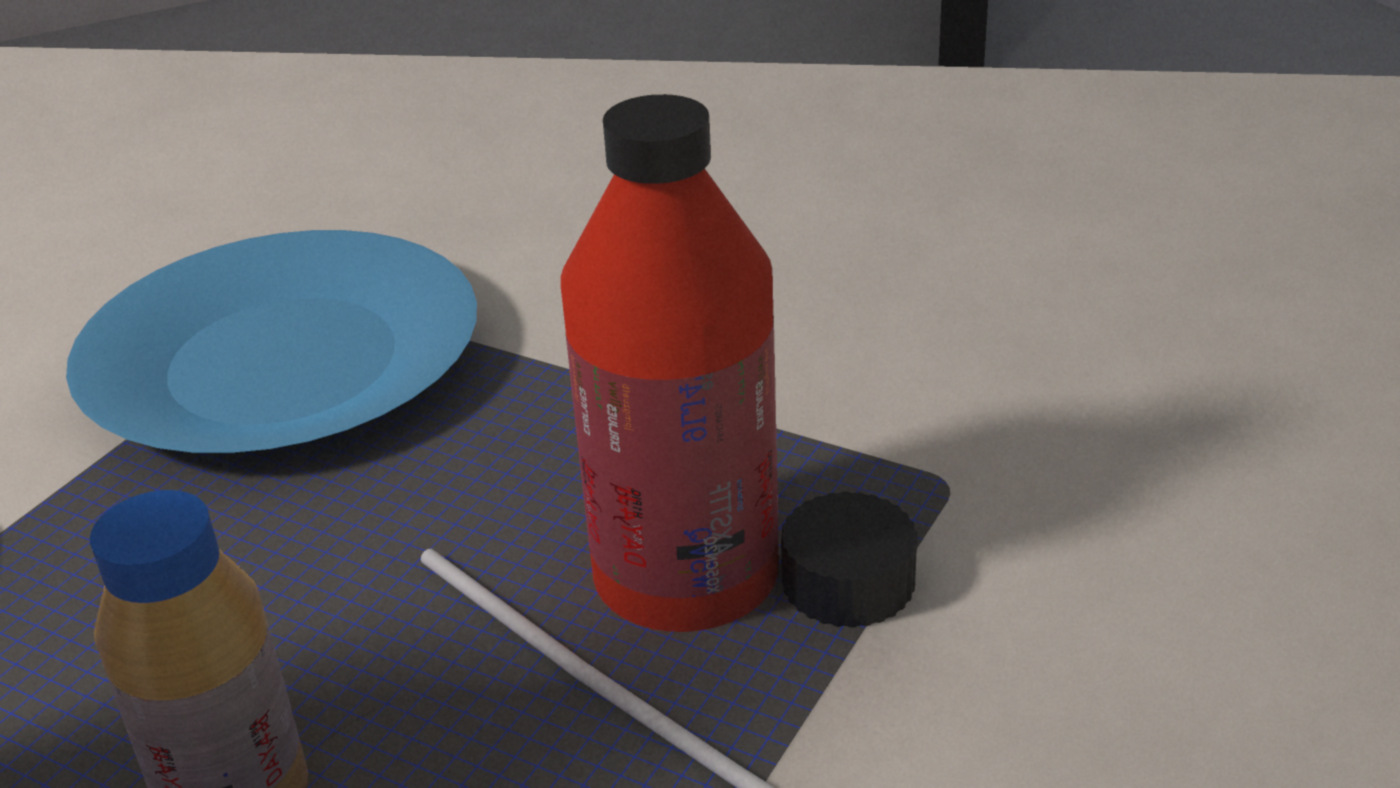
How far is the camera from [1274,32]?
2.951m

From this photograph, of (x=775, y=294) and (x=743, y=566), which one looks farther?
(x=775, y=294)

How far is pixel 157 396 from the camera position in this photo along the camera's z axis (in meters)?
0.630

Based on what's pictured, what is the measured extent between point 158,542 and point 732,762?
0.568 ft

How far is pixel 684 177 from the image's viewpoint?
17.48 inches

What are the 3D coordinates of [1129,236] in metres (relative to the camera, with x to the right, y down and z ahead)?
(0.191, -0.070, 0.711)

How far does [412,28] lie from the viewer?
315.2 centimetres

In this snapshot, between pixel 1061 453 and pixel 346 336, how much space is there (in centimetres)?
29.4

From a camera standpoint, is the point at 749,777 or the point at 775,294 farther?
the point at 775,294

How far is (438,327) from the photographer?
25.64 inches

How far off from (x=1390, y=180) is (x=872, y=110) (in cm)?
25.1

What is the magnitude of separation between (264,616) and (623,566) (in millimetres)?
119

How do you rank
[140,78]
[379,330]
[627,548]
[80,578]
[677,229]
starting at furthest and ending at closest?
1. [140,78]
2. [379,330]
3. [80,578]
4. [627,548]
5. [677,229]

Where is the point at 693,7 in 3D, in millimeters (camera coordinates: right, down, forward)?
(-13, -768, 3175)

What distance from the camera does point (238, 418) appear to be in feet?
2.036

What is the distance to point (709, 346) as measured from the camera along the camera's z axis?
45.7 centimetres

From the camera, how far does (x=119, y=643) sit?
0.415m

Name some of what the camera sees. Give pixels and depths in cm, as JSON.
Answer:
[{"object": "plate", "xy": [271, 341], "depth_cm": 66.4}]
